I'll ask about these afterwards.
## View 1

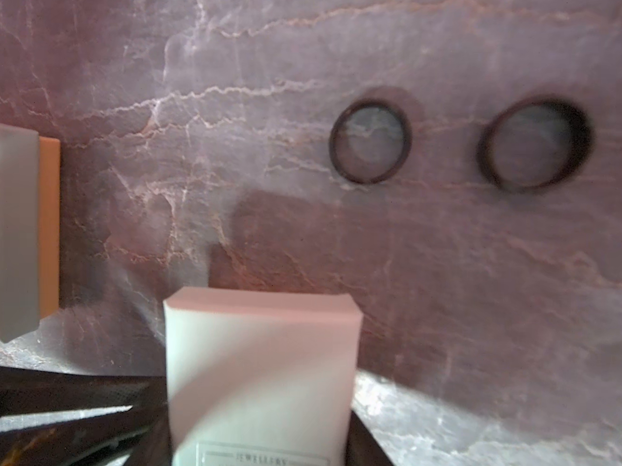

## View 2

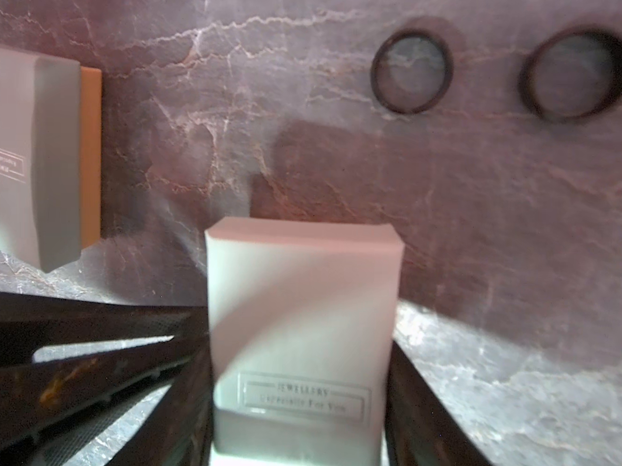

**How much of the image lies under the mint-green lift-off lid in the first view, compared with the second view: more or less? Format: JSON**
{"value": "less"}

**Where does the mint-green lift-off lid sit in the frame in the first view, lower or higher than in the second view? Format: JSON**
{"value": "lower"}

